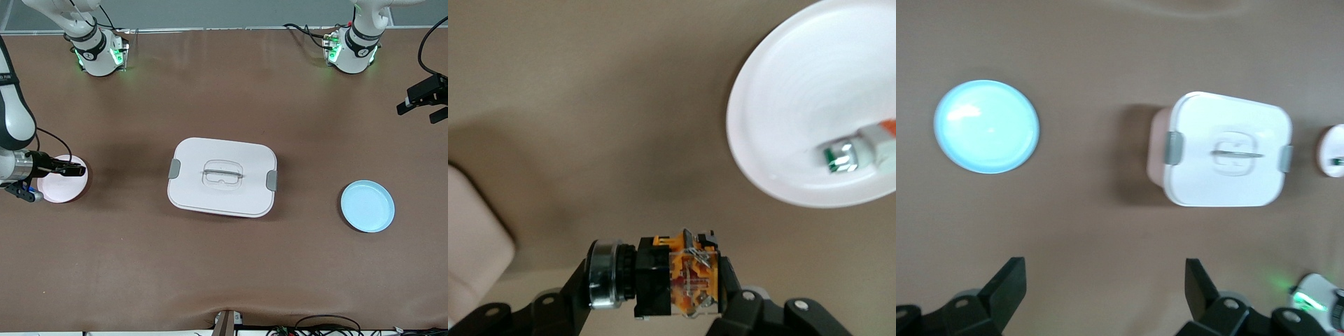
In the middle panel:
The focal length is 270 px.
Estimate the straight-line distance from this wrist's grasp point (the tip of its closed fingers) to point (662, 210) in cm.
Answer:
17.6

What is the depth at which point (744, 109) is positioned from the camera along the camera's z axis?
0.25 metres

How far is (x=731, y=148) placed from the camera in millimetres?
262

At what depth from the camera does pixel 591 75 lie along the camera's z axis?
0.27 meters

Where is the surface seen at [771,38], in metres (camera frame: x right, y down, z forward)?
(0.078, -0.104, 0.213)

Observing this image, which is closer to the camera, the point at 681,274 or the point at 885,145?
the point at 681,274

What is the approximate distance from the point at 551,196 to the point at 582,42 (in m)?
0.21

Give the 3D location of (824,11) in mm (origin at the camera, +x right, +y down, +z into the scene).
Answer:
(114, -118, 202)

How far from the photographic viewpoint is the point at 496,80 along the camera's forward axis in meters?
0.29

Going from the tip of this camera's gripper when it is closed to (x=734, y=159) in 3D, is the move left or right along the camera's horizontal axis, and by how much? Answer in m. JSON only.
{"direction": "right", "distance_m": 0.075}

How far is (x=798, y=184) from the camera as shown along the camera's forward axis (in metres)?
0.28

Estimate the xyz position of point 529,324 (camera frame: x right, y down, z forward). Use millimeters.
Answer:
(-55, 59, 102)

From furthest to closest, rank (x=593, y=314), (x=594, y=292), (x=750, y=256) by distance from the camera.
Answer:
(x=593, y=314), (x=750, y=256), (x=594, y=292)

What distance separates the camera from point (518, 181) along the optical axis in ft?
1.20

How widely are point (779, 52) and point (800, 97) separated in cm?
4.4

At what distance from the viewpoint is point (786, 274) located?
35.2cm

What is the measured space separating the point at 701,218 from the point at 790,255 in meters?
0.12

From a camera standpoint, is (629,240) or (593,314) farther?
(593,314)

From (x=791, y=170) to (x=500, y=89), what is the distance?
12.87 inches

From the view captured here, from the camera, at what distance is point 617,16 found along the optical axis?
23.9 cm

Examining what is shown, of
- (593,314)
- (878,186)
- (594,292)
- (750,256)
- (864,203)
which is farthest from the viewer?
(593,314)

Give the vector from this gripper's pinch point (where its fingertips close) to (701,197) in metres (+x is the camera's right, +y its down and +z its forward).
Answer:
(0.044, -0.026, 0.155)

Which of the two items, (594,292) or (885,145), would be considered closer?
(594,292)

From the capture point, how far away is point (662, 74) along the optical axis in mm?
257

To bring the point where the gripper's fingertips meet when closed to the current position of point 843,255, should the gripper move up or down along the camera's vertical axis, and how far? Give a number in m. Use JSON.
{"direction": "down", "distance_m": 0.044}

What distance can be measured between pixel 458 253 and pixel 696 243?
13.68 inches

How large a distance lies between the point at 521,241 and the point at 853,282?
0.48 metres
